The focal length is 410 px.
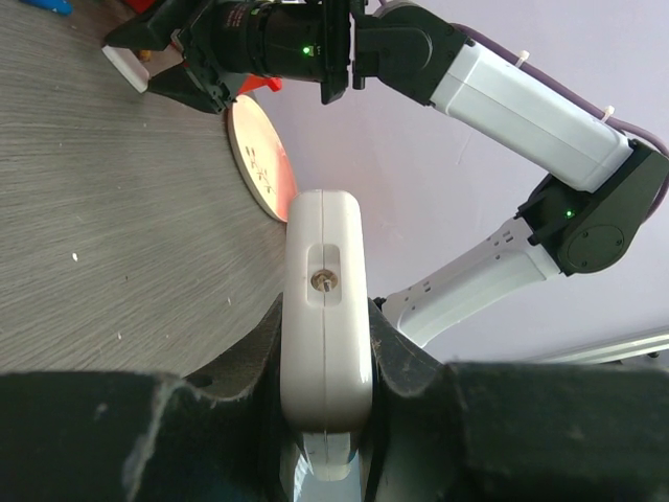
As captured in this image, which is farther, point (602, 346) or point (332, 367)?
point (602, 346)

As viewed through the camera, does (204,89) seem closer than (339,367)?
No

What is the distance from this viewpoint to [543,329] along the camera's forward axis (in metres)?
0.804

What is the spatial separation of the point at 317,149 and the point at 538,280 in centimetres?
48.8

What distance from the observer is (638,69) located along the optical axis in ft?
2.160

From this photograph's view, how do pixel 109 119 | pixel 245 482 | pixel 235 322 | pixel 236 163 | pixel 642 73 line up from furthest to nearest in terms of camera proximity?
pixel 642 73 → pixel 236 163 → pixel 235 322 → pixel 109 119 → pixel 245 482

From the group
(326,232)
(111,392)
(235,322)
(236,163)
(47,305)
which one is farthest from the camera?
(236,163)

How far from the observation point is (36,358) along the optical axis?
0.742 ft

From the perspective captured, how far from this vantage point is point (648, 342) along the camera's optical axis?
0.762 metres

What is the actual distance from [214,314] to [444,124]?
536 mm

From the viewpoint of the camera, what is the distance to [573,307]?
783 millimetres

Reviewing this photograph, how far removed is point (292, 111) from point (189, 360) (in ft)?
1.810

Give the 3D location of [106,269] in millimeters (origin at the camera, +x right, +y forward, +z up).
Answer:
(-165, 292, -11)

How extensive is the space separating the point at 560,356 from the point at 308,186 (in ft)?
1.944

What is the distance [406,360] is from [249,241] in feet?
1.525

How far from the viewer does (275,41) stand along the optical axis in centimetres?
31.2

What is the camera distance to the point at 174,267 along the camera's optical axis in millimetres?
368

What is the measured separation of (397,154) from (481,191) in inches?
6.59

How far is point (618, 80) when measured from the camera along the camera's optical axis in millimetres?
667

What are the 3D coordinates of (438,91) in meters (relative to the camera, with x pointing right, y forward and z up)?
(0.080, 0.317, 0.125)

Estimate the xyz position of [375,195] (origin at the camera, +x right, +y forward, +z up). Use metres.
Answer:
(0.076, 0.780, 0.110)

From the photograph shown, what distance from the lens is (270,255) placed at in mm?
583

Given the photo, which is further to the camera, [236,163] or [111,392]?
[236,163]
